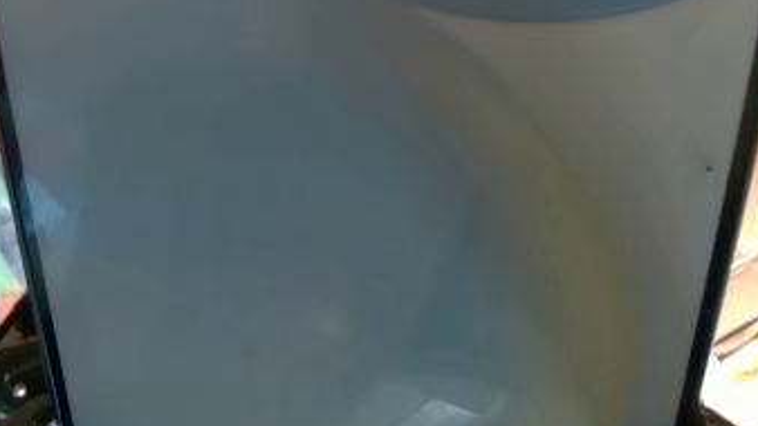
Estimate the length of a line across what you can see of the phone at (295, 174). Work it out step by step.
Actual size: about 7.4 cm
Edges: (7, 174), (747, 174)
Size in pixels = 747 - 7 = 740 px
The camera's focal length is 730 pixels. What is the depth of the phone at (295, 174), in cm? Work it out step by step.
Distance from the camera = focal length * actual size / size in pixels = 730 * 7.4 / 740 = 7.3 cm
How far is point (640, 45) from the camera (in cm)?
6.7
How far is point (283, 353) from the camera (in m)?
0.081
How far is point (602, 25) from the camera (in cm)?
6.7
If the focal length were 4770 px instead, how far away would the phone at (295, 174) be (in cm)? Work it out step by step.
Distance from the camera = focal length * actual size / size in pixels = 4770 * 7.4 / 740 = 47.7 cm
